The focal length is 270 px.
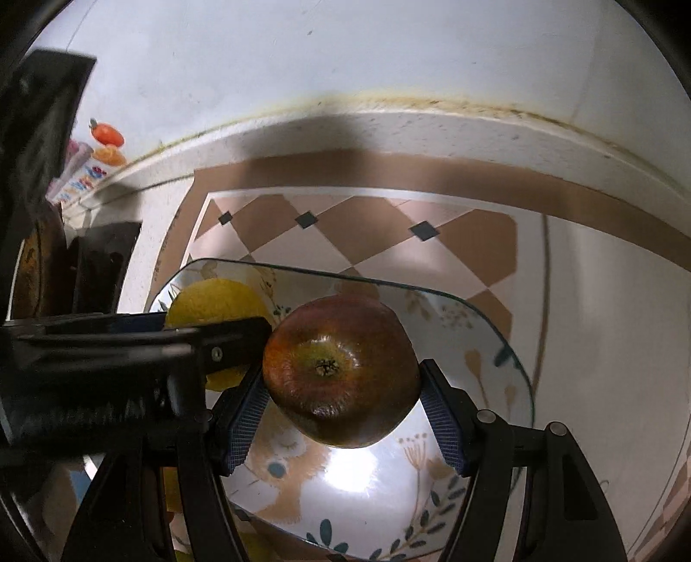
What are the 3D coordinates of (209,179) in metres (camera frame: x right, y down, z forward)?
(-0.137, -0.117, 0.230)

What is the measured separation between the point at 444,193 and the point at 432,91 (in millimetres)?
68

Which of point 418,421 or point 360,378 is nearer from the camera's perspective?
point 360,378

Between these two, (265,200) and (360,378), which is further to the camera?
(265,200)

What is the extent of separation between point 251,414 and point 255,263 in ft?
0.31

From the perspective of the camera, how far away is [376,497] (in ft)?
0.39

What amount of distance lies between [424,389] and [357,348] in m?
0.04

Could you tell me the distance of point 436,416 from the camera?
86mm

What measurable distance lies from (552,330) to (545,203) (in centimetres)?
8.2

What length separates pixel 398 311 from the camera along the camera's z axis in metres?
0.13

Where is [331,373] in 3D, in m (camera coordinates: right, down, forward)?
(-0.004, 0.026, 0.086)

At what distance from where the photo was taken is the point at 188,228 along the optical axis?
22.4 cm

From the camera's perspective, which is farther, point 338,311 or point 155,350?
point 338,311

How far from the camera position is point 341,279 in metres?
0.14

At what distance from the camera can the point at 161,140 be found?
20.3cm

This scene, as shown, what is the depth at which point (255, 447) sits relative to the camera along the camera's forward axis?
14.7 cm

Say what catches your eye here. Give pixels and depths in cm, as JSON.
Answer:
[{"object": "lemon", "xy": [215, 302], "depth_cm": 12.1}, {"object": "dark red apple", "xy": [340, 374], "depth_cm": 8.5}]

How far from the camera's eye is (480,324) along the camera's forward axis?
10.9 centimetres
